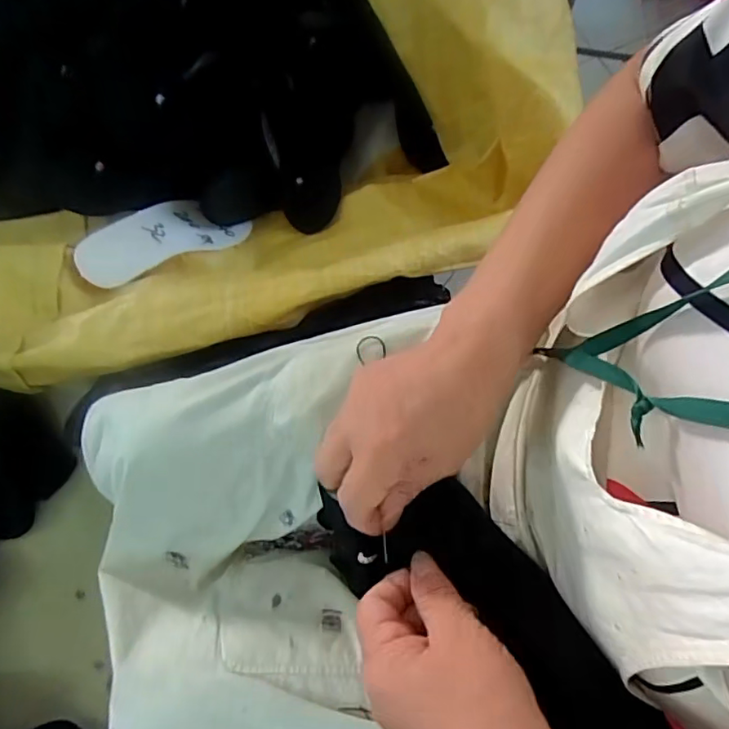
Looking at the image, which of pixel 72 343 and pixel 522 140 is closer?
pixel 72 343

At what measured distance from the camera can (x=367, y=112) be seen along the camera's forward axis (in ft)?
3.34

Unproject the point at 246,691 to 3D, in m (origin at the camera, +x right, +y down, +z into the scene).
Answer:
(-0.075, 0.210, 0.357)

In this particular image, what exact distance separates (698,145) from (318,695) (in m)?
0.39

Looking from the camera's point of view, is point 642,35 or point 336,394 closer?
point 336,394

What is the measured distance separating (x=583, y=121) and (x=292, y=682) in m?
0.40

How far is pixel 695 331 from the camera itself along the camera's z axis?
0.22 meters

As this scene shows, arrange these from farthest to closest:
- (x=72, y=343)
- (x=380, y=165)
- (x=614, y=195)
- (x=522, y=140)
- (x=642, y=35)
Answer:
1. (x=642, y=35)
2. (x=380, y=165)
3. (x=522, y=140)
4. (x=72, y=343)
5. (x=614, y=195)

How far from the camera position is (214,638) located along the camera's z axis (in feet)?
1.26

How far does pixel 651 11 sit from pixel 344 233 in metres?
0.85

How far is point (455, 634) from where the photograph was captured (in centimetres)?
27.4

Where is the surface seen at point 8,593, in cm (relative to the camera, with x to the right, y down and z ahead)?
(-51.1, 32.9, 79.7)

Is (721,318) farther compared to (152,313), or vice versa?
(152,313)

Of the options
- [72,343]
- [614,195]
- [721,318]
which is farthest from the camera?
[72,343]

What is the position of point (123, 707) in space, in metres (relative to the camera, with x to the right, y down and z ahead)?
(-0.157, 0.224, 0.363)

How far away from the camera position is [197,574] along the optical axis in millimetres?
454

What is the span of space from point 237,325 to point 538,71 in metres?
0.49

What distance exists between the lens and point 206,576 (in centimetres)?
45.3

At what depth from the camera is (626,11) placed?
1157 millimetres

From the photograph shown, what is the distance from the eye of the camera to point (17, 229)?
0.80m

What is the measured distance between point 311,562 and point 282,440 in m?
0.10

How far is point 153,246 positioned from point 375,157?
0.43 meters

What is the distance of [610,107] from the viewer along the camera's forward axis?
0.34 m
